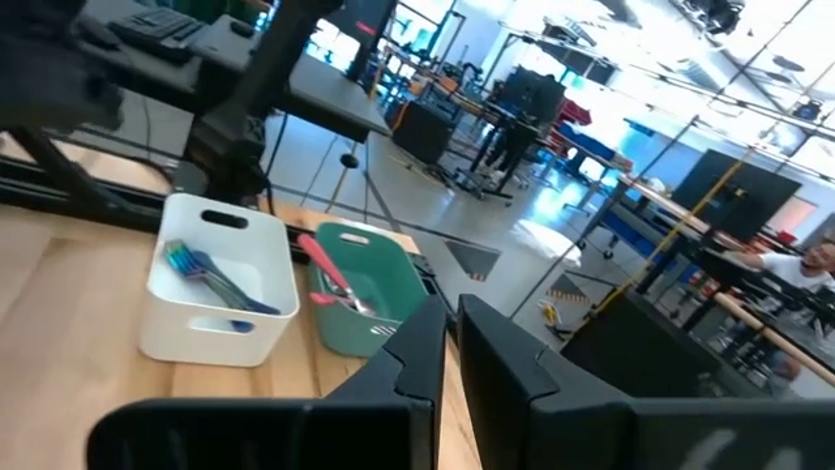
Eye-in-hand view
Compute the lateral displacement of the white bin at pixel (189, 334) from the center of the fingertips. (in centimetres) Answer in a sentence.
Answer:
The lateral offset of the white bin from the gripper fingertips is 21.5 centimetres left.
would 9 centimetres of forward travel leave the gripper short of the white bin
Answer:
Yes.
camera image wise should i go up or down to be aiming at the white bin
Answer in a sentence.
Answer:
From the wrist cam's viewpoint, getting the tool on the white bin means going down.
